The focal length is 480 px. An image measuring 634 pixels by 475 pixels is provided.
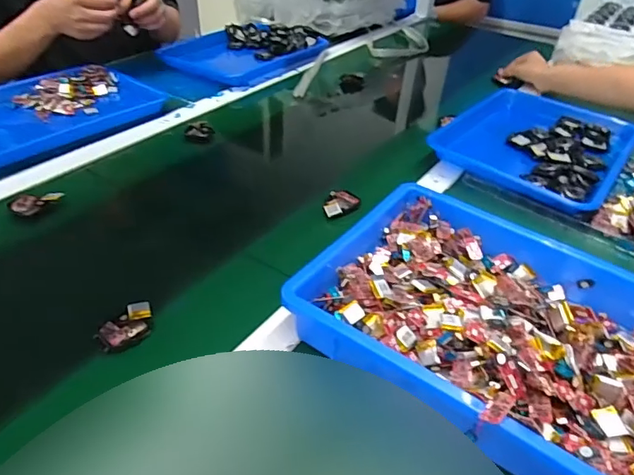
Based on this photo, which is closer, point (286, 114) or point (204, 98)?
point (204, 98)

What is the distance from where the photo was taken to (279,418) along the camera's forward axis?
0.427 meters

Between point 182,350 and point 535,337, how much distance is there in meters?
0.337

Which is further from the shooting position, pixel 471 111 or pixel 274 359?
pixel 471 111

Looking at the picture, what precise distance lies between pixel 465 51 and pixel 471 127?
108.8 centimetres

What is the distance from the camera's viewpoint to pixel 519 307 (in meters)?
0.425

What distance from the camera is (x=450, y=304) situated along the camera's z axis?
0.426m

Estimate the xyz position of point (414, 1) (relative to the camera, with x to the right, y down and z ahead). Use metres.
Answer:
(0.276, -0.667, 1.353)

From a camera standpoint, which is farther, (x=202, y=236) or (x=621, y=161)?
(x=202, y=236)

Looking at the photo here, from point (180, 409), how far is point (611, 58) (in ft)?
3.250

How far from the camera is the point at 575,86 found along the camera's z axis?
89.3 centimetres

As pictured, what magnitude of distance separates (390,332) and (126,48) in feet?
3.292

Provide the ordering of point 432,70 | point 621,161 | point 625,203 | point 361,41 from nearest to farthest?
point 625,203
point 621,161
point 361,41
point 432,70

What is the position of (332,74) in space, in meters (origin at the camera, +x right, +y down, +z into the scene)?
(0.038, -0.406, 1.197)

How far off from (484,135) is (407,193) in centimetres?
30.0

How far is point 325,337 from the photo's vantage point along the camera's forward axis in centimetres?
42.1

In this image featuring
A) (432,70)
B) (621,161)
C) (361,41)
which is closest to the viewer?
(621,161)

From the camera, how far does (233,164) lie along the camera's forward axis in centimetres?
240.3

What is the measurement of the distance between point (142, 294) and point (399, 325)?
1803mm

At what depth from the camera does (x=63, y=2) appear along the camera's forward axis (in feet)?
2.631

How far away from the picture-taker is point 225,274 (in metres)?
0.541

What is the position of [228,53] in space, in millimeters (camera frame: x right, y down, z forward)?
(-200, -416, 1086)

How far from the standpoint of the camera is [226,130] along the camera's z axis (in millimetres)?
2306
